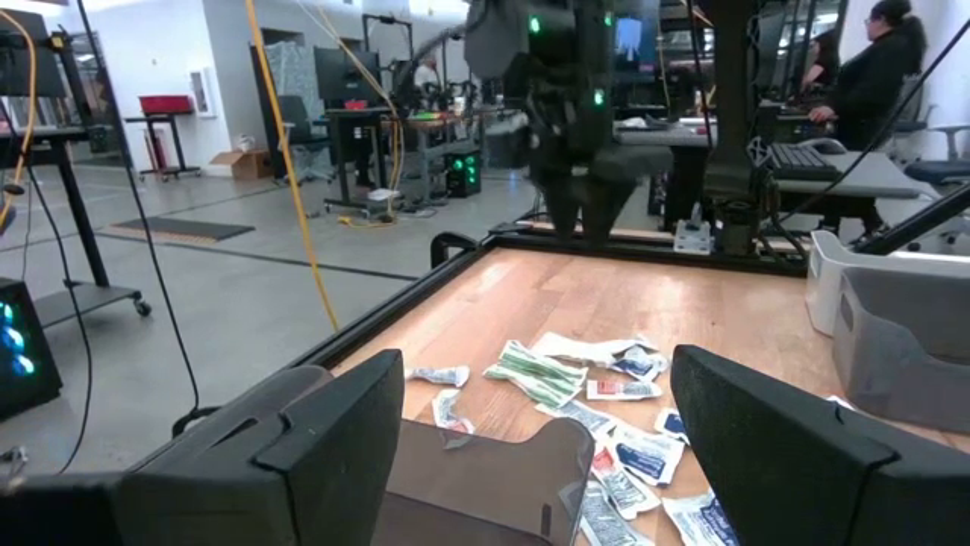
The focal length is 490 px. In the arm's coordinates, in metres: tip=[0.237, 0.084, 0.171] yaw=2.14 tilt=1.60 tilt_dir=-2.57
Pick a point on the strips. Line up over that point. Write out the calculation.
Strips: pixel (538, 372)
Going straight down, the gripper lands: below the image
Error right in the image ≈ 0.030 m
Error up in the image ≈ 0.295 m
Image right, in the arm's axes = (cos(yaw), sin(yaw)) = (cos(2.14), sin(2.14)) = (-0.539, 0.842)
Image up, in the arm's axes = (-sin(yaw), cos(yaw)) = (-0.842, -0.539)
Move = error right × image right + error up × image up = 0.030 × (-0.539, 0.842) + 0.295 × (-0.842, -0.539) = (-0.265, -0.134) m
Target = tip + move = (0.237, 0.084) + (-0.265, -0.134) = (-0.028, -0.050) m
Length of the move = √((-0.265)² + (-0.134)²) = 0.297 m
Lined up before moving (within 0.02 m)? 0.297 ≥ 0.02, so no
